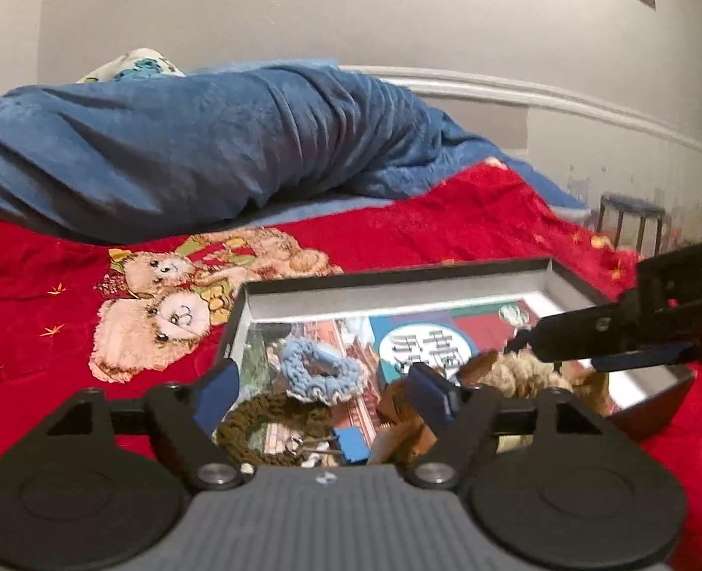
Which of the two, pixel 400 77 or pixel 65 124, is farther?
pixel 400 77

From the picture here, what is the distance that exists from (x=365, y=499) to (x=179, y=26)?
4.359ft

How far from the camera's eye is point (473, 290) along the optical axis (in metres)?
0.349

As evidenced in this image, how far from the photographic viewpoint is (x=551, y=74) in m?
1.142

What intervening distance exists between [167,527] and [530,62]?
156.5 centimetres

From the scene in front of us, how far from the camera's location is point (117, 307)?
33.9 centimetres

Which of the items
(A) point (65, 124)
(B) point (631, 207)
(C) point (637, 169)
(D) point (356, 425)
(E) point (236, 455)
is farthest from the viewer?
(C) point (637, 169)

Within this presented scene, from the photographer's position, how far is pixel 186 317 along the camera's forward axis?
343 mm

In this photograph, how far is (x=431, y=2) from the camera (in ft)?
3.259

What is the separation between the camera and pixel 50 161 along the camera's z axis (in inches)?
15.45

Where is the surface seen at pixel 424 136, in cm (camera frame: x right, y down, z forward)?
(17.7, -34.8, 81.6)

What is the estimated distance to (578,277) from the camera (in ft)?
1.028

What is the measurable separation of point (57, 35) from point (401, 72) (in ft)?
4.127

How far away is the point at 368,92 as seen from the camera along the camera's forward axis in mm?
684

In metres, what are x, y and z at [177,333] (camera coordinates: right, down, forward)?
(-0.161, 0.045, 0.318)

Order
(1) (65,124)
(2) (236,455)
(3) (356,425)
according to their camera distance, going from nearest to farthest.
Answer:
1. (2) (236,455)
2. (3) (356,425)
3. (1) (65,124)

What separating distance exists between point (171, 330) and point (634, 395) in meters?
0.402

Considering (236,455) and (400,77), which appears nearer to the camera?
(236,455)

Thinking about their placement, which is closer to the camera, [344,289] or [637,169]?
[344,289]

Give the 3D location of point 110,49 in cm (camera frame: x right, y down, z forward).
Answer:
(-79.5, -79.4, 86.4)

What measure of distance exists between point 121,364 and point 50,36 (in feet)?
4.578

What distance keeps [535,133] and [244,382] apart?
55.48 inches

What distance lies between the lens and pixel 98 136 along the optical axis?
0.444 m
